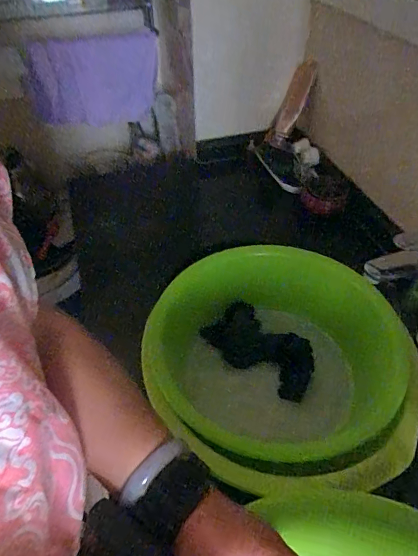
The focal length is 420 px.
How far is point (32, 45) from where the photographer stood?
1.02m

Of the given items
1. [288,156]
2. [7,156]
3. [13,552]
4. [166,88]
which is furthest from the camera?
[7,156]

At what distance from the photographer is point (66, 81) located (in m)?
1.05

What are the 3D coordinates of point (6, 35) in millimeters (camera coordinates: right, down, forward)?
(-493, -592, 1014)

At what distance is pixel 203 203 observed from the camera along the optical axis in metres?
1.13

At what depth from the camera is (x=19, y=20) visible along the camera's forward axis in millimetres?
1000

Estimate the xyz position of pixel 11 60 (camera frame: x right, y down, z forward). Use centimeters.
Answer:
(-49.4, -54.5, 104.1)

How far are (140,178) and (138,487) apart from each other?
0.95 metres

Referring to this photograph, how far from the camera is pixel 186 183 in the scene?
1.12 m

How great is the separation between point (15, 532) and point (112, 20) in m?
1.06

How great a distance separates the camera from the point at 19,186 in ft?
3.87

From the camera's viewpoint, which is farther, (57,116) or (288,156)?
(57,116)

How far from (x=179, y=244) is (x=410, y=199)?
768 mm

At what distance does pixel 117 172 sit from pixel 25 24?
0.40 meters

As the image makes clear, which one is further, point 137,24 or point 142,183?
point 142,183

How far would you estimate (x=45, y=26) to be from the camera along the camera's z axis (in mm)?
996

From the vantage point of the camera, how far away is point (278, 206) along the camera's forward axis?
1.07 metres

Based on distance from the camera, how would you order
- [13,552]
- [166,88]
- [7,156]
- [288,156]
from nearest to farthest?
[13,552] → [288,156] → [166,88] → [7,156]

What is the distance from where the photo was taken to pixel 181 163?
1.10 m

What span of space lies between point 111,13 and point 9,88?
0.33m

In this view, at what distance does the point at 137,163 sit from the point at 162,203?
0.409ft

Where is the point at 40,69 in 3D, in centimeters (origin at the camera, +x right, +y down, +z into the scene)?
(-42.0, -52.1, 104.0)
